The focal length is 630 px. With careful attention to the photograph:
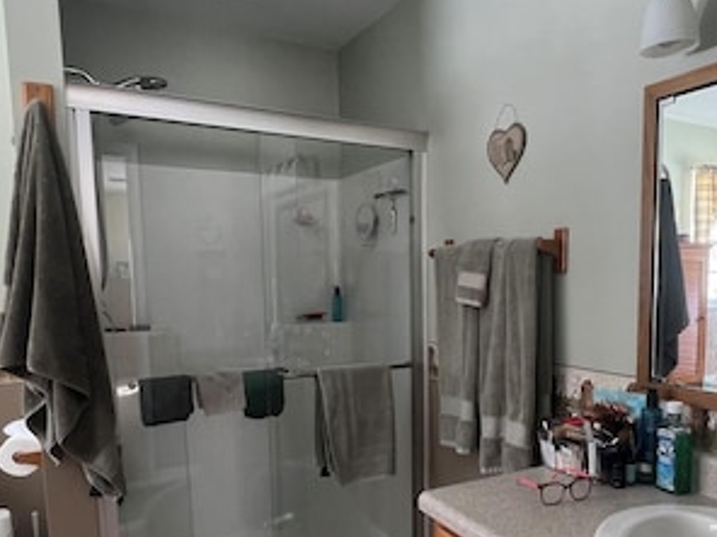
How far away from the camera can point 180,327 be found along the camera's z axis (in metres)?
2.37

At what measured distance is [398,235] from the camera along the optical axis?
8.60ft

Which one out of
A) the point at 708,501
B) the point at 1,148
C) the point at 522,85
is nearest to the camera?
the point at 708,501

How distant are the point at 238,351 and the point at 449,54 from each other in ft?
4.43

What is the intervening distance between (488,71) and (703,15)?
2.73ft

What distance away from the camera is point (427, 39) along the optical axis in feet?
8.32

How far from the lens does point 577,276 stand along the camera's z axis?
1738 millimetres

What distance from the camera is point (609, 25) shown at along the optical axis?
1676mm

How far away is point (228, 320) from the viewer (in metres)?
2.47

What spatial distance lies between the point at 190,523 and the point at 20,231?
4.09 feet

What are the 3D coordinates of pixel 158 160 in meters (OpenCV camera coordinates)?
(-0.66, -0.34, 2.39)

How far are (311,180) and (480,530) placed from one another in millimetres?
1721

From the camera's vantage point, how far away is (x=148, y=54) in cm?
297

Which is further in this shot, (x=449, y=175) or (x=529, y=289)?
(x=449, y=175)

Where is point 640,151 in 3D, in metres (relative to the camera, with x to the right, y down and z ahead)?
(0.73, -0.29, 1.56)

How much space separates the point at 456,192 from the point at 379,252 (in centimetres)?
47

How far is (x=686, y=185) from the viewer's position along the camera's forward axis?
1.42 metres

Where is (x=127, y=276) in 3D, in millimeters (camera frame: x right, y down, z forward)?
(-728, 51, 2228)

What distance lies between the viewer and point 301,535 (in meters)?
2.57

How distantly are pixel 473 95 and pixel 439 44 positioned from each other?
314 millimetres

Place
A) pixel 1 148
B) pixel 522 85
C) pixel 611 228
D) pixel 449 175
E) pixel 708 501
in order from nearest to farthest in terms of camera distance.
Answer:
pixel 708 501 → pixel 611 228 → pixel 522 85 → pixel 449 175 → pixel 1 148

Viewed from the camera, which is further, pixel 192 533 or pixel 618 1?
pixel 192 533

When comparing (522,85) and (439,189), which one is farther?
(439,189)
